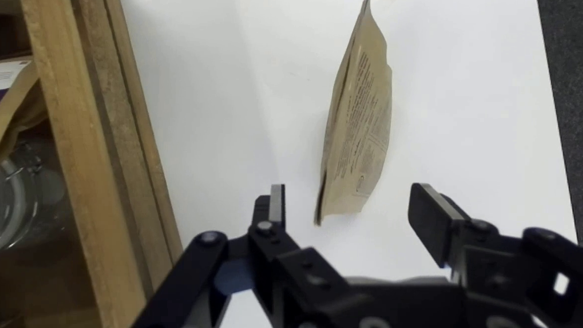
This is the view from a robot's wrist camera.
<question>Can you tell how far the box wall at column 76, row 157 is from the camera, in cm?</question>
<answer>Close to 22.1 centimetres.</answer>
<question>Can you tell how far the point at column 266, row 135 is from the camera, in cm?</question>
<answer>Close to 36.1 centimetres.</answer>
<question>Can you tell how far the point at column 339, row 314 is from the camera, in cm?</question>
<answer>Close to 7.5 centimetres.</answer>
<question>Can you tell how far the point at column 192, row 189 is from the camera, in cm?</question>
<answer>Close to 36.0 centimetres.</answer>
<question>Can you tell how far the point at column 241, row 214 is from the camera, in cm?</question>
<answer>Close to 36.1 centimetres.</answer>
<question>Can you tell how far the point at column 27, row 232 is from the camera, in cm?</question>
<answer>Close to 27.9 centimetres.</answer>
